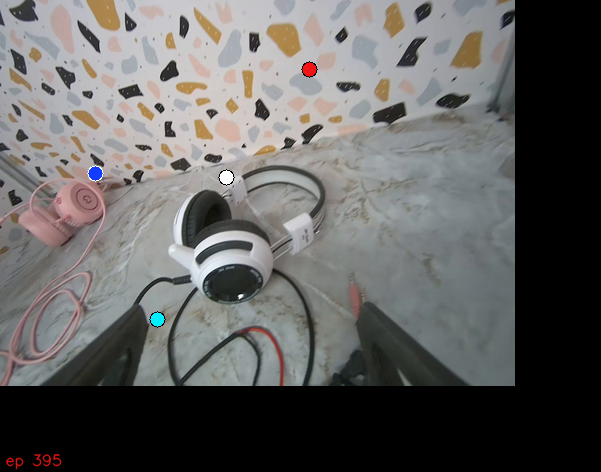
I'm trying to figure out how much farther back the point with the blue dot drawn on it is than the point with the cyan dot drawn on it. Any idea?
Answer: 34.7cm
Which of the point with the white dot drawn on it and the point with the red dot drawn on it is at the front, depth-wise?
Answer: the point with the red dot drawn on it
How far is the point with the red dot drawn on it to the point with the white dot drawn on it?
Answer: 25.6cm
